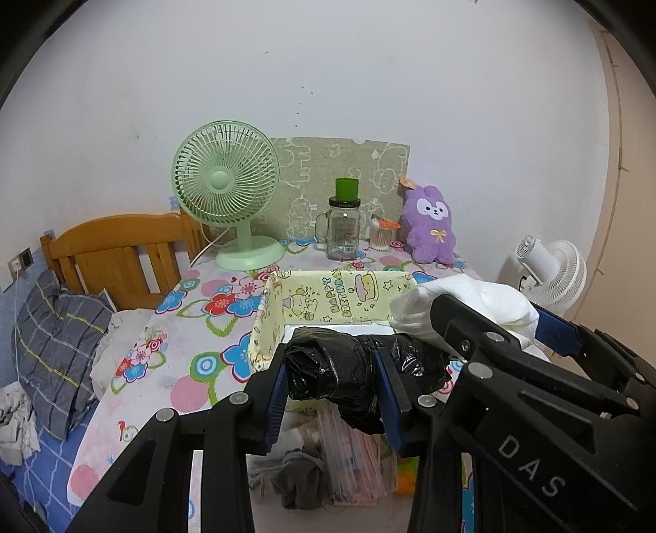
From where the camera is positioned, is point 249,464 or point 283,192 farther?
point 283,192

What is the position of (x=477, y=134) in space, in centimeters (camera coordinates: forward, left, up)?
(55.3, -43.4, 45.1)

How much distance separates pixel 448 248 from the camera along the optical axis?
0.584m

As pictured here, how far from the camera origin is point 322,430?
0.699 ft

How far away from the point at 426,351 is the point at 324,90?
652 mm

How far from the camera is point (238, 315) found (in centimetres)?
40.8

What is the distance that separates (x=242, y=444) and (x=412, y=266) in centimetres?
57.4

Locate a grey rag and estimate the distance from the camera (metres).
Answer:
[301,480], 0.155 metres

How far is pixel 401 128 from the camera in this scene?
558 mm

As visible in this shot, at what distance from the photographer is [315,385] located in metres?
0.093

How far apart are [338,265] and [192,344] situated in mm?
356

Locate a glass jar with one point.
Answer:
(343, 230)

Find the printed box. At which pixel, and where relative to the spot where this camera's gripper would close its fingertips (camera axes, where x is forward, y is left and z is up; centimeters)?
(340,301), offset (22.4, -1.5, 1.3)

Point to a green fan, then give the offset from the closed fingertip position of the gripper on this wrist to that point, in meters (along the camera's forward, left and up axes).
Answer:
(228,197), offset (0.286, 0.188, 0.199)

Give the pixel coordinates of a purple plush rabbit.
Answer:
[433, 230]

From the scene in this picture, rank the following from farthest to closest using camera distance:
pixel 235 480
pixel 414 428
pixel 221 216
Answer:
1. pixel 221 216
2. pixel 414 428
3. pixel 235 480

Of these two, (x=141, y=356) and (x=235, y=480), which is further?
(x=141, y=356)

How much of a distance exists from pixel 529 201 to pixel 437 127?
45.7 cm

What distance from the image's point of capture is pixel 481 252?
2.498 feet

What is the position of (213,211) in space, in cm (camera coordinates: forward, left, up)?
(43.2, 22.3, 14.3)

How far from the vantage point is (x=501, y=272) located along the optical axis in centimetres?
80.6

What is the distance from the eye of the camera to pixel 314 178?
626mm
